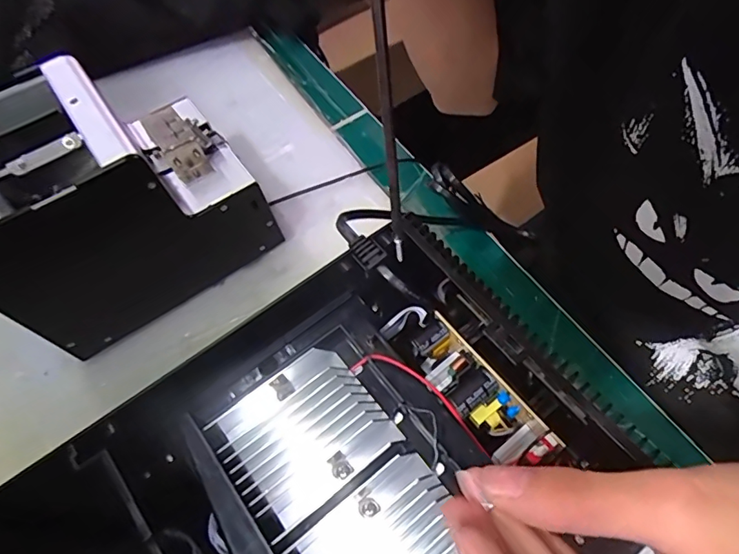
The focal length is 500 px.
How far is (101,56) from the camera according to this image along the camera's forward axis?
22.32 inches

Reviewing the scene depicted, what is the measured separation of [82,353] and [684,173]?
0.429 m

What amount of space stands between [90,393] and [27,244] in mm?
138

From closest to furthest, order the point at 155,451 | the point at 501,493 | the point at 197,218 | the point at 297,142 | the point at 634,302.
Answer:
the point at 501,493, the point at 155,451, the point at 634,302, the point at 197,218, the point at 297,142

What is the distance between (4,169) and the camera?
13.54 inches

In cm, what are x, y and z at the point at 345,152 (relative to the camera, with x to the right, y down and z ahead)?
(-2.0, -11.9, 48.8)

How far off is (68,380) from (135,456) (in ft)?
0.542

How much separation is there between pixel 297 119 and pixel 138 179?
0.238 m

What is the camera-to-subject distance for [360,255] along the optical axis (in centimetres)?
27.2

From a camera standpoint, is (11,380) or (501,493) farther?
(11,380)

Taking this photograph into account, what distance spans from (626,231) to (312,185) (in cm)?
27.7

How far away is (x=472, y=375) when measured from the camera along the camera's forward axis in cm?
26.9

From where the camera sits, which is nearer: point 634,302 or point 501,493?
point 501,493

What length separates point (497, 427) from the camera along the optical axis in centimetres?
27.6

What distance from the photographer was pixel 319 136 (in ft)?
1.683

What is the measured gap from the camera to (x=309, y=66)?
0.572 meters

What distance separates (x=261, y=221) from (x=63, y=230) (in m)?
0.132

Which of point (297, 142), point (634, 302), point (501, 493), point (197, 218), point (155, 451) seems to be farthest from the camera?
point (297, 142)

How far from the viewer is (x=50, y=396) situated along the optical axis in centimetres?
40.6

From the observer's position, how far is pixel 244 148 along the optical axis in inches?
20.23

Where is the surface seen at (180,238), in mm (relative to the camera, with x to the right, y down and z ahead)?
(-135, -27, 381)

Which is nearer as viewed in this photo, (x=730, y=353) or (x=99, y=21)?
(x=730, y=353)

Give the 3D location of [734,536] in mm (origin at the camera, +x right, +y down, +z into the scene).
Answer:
(99, 71, 122)
